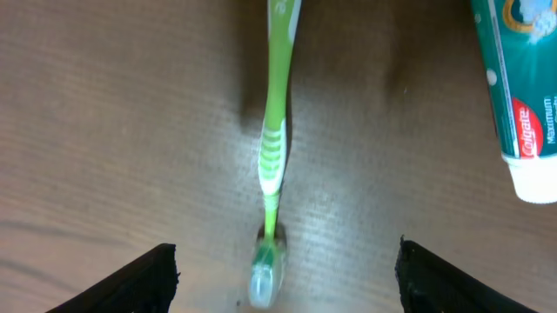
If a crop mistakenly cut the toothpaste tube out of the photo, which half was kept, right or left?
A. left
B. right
A.
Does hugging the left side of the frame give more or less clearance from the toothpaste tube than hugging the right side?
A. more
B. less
A.
